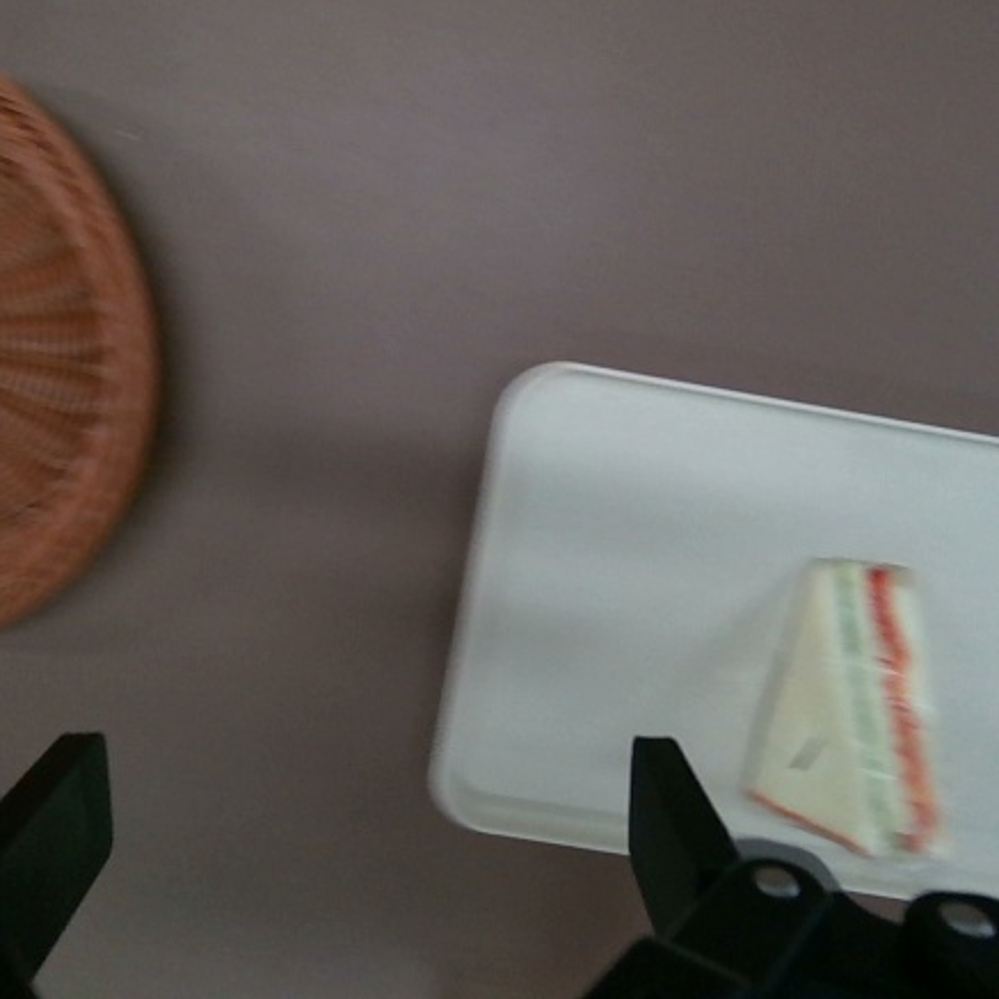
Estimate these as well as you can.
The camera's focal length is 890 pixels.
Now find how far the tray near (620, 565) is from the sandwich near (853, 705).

15.0 cm

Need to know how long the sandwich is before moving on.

15.7 cm

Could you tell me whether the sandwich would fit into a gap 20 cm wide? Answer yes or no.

yes

